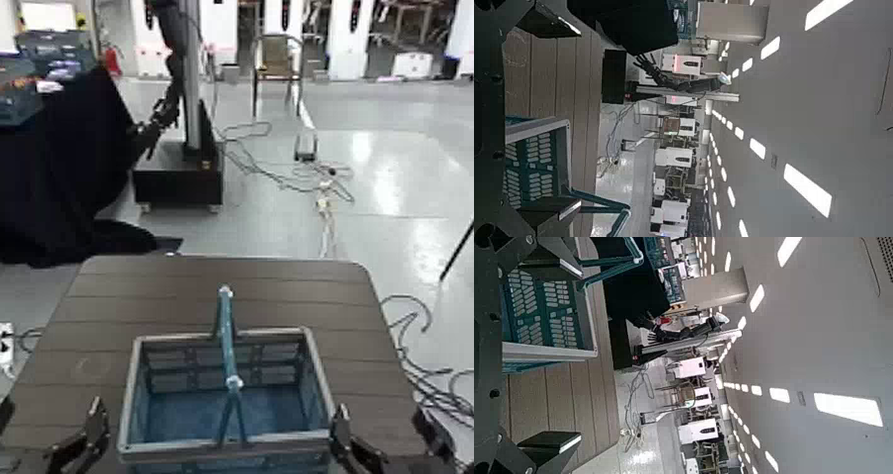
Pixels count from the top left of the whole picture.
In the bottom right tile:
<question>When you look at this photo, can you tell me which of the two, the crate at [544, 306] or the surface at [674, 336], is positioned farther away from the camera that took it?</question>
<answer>The surface at [674, 336], by depth.</answer>
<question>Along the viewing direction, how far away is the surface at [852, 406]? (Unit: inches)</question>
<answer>It's about 97.1 in away.</answer>
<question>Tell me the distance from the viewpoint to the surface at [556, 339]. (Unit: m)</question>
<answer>0.396 m or so.</answer>
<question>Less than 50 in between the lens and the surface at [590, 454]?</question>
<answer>Yes</answer>
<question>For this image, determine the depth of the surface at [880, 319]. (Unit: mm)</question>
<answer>I'd estimate 1933 mm.</answer>
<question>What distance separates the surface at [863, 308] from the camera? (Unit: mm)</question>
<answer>2110 mm, roughly.</answer>
